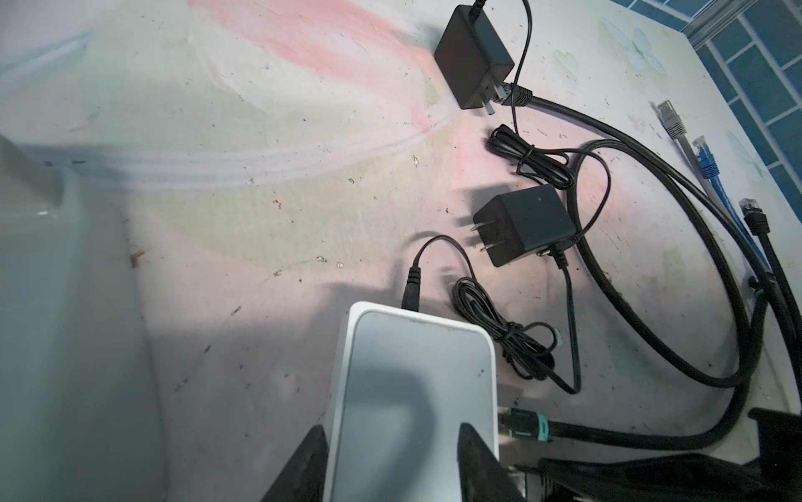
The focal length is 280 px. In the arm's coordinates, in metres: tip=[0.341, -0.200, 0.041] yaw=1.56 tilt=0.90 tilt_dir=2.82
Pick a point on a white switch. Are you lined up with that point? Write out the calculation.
White switch: pixel (412, 391)
Where the gripper would land, going straight down: (383, 436)
Gap right in the picture ≈ 0.011 m
Gap up in the picture ≈ 0.013 m
Picture right, in the arm's axes = (cos(yaw), sin(yaw)) = (cos(1.56), sin(1.56)) = (0.011, 1.000)
Picture up, in the arm's axes = (-sin(yaw), cos(yaw)) = (-1.000, 0.011)
Move = gap right × picture right + gap up × picture up = 0.011 × (0.011, 1.000) + 0.013 × (-1.000, 0.011) = (-0.013, 0.011) m
Target = tip + move = (0.341, -0.200) + (-0.013, 0.011) = (0.328, -0.189) m
Distance to move = √((-0.013)² + 0.011²) = 0.017 m
Lined up (within 0.02 m)? 0.017 < 0.02, so yes
